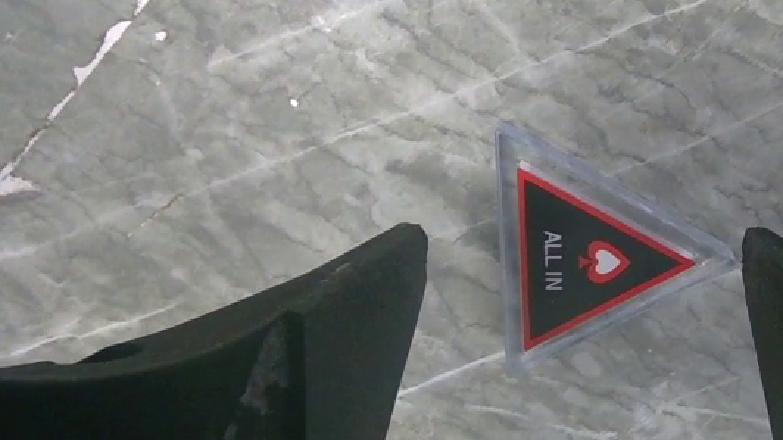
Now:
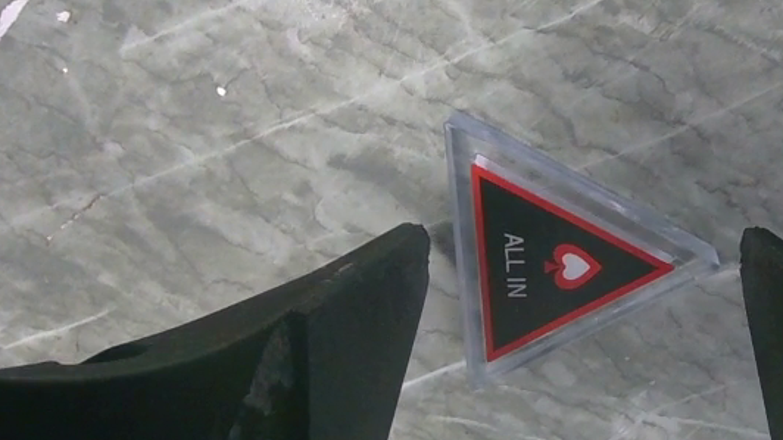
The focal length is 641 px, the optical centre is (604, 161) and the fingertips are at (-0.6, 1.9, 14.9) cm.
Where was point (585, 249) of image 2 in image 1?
[616, 245]
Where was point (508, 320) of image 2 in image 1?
[544, 312]
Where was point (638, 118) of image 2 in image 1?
[663, 129]
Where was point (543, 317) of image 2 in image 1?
[575, 309]
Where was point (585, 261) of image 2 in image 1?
[615, 257]
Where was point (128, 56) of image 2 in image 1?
[215, 71]
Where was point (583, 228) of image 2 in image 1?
[615, 227]
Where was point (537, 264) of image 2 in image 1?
[573, 259]
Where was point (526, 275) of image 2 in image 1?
[562, 270]
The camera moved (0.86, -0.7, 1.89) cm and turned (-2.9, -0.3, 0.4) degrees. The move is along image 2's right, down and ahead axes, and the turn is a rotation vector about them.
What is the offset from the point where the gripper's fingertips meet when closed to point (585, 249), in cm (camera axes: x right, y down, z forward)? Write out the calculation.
Same point in image 1: (616, 245)
Lens distortion: small
With the camera's turn undone = (616, 245) rotated by (2.9, 0.3, -0.4) degrees = (620, 212)
Shift in y = 212 - 249 = -37 px
Pixels from centre = 212 - 161 = 51 px
Depth = (focal length * move down - pixels from centre * move ahead) / shift = (641 * (-0.7) - 51 * 1.89) / (-37) = (-448.7 - 96.39) / (-37) = -545.09 / (-37) = 14.7 cm
Right of the camera = (x - centre x) * depth / focal length = (585 - 604) * 14.7 / 641 = -0.4 cm
Down from the camera = (y - centre y) * depth / focal length = (249 - 161) * 14.7 / 641 = 2.0 cm
Offset = (right, down, depth) - fingertips = (-0.4, 2.0, 14.7) - (-0.6, 1.9, 14.9) = (0.2, 0.1, -0.2) cm
Would closing now pinch that exact spot? yes
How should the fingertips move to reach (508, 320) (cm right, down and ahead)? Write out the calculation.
Same point in image 1: (544, 312)
Lens distortion: small
With the camera's turn undone = (544, 312) rotated by (2.9, 0.3, -0.4) degrees = (549, 278)
Shift in y = 278 - 320 = -42 px
Pixels from centre = 278 - 161 = 117 px
Depth = (focal length * move down - pixels from centre * move ahead) / shift = (641 * (-0.7) - 117 * 1.89) / (-42) = (-448.7 - 221.13) / (-42) = -669.83 / (-42) = 15.9 cm
Right of the camera = (x - centre x) * depth / focal length = (508 - 604) * 15.9 / 641 = -2.4 cm
Down from the camera = (y - centre y) * depth / focal length = (320 - 161) * 15.9 / 641 = 3.9 cm
Offset = (right, down, depth) - fingertips = (-2.4, 3.9, 15.9) - (-0.6, 1.9, 14.9) = (-1.8, 2.0, 1.0) cm
Would closing now pinch that exact spot? no
